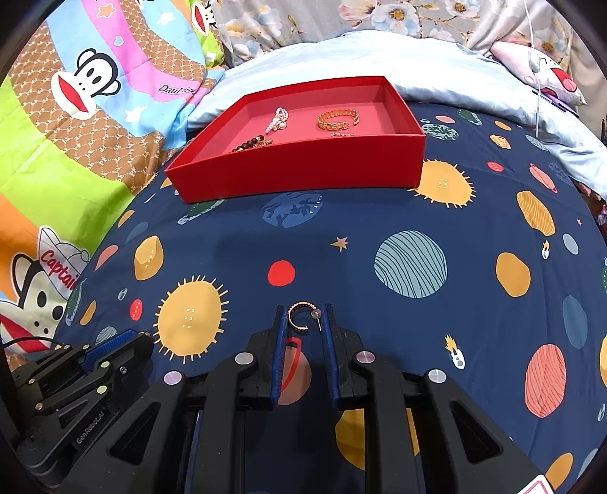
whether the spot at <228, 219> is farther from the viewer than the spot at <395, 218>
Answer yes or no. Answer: Yes
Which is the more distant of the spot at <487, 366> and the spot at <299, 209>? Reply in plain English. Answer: Of the spot at <487, 366> and the spot at <299, 209>, the more remote from the camera is the spot at <299, 209>.
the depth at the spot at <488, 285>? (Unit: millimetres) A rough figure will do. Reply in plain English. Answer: Relative to the camera, the spot at <488, 285> sits at a depth of 118mm.
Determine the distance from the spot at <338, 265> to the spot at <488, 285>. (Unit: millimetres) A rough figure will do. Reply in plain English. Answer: The Euclidean distance from the spot at <338, 265> to the spot at <488, 285> measures 104mm.
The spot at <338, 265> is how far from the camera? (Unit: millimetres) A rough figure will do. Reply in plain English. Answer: Relative to the camera, the spot at <338, 265> sits at a depth of 153mm.
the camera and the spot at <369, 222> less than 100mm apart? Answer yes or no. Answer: No
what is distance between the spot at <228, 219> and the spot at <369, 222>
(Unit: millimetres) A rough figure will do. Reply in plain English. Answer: Between the spot at <228, 219> and the spot at <369, 222>, the distance is 120mm.
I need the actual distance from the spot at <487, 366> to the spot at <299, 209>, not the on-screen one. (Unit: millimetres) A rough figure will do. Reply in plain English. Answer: The 3D distance between the spot at <487, 366> and the spot at <299, 209> comes to 172mm.
